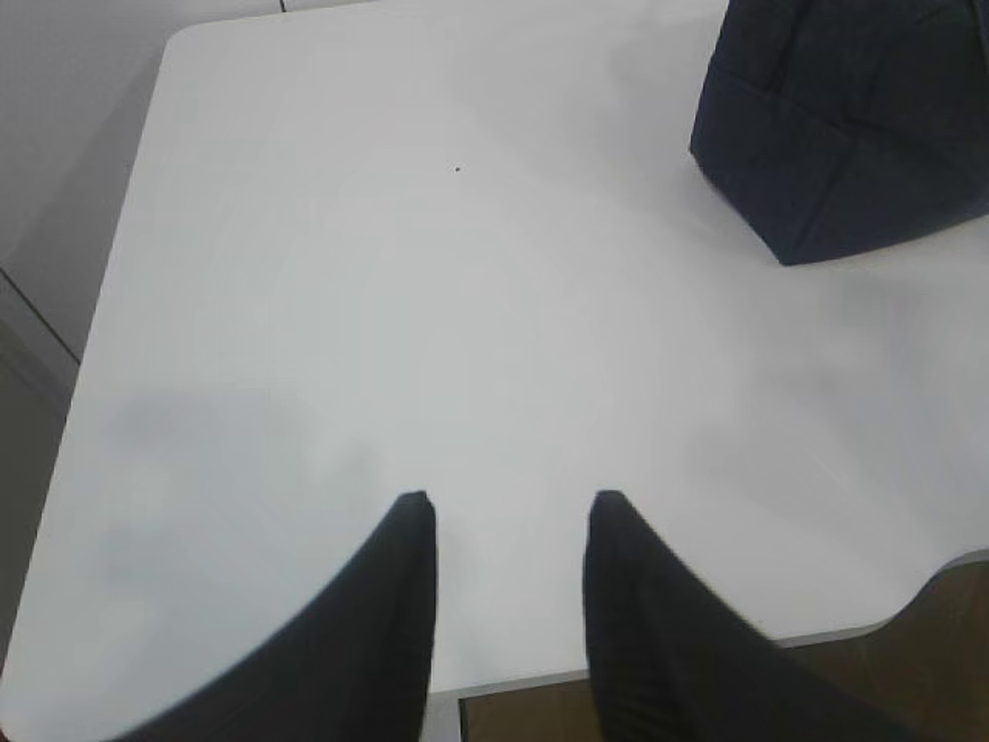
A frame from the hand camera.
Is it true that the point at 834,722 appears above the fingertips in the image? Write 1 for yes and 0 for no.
0
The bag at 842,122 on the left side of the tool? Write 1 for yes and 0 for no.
0
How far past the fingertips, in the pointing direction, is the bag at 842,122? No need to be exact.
12 inches
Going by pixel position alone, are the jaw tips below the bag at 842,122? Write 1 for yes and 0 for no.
1
